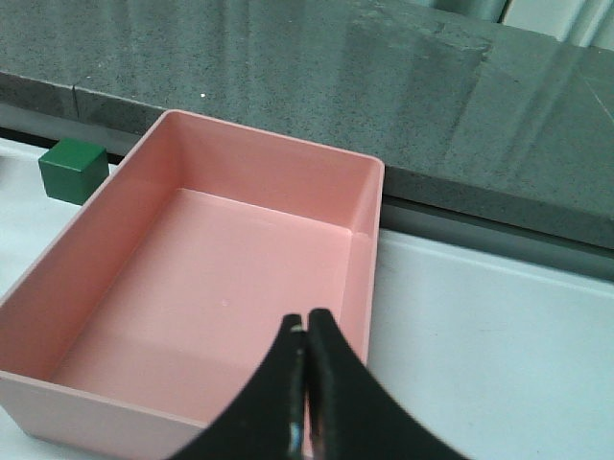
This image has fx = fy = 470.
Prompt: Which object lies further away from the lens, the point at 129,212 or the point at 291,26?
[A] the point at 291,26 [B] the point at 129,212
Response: [A]

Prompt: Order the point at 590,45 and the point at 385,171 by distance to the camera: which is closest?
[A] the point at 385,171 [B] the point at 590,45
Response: [A]

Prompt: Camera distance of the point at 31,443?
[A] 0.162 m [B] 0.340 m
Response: [B]

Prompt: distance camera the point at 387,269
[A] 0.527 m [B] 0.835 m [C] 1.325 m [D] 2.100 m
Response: [A]

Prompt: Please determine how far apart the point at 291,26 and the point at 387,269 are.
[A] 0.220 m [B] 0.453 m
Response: [B]

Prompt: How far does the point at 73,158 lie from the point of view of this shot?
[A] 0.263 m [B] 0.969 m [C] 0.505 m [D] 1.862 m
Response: [C]

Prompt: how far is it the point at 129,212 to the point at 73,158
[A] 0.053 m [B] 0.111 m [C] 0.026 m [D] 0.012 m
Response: [B]

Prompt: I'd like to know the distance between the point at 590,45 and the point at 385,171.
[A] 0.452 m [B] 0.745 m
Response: [B]

